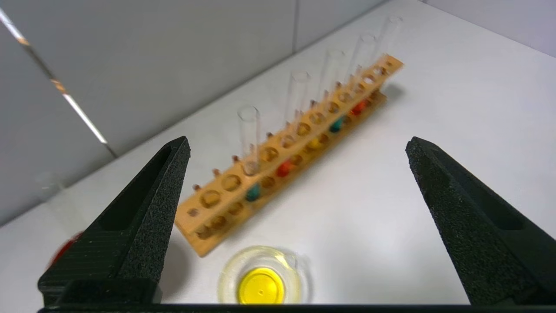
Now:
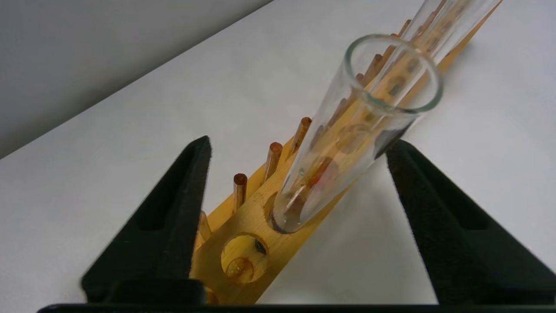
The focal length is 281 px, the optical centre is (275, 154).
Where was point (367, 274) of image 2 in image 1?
[306, 217]
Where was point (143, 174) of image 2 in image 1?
[193, 162]
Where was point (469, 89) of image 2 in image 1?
[396, 118]
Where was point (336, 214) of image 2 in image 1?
[294, 186]
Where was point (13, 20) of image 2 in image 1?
[144, 88]
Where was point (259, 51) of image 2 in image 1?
[262, 96]
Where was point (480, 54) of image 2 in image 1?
[410, 96]
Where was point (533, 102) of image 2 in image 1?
[439, 127]
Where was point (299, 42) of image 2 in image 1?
[288, 90]
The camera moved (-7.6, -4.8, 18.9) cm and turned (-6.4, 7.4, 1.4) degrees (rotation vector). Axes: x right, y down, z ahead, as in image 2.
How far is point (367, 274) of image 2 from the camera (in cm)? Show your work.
Same point in image 1: (306, 217)
Lens distortion: small
Without the rotation = (306, 217) rotated by (6.4, -7.4, -1.4) degrees = (270, 184)
Shift in x = 270 - 367 = -97 px
Pixels from centre = 270 - 275 = -5 px
Depth = (focal length * move right - pixels from centre * move ahead) / shift = (281 * (-7.6) - (-5) * 18.9) / (-97) = (-2135.6 - (-94.5)) / (-97) = -2041.1 / (-97) = 21.0 cm
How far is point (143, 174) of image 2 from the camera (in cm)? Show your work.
Same point in image 1: (193, 162)
Lens distortion: small
Without the rotation = (193, 162) rotated by (6.4, -7.4, -1.4) degrees = (151, 133)
Shift in y = 133 - 174 = -41 px
Pixels from centre = 133 - 154 = -21 px
Depth = (focal length * move down - pixels from centre * move ahead) / shift = (281 * (-4.8) - (-21) * 18.9) / (-41) = (-1348.8 - (-396.9)) / (-41) = -951.9 / (-41) = 23.2 cm
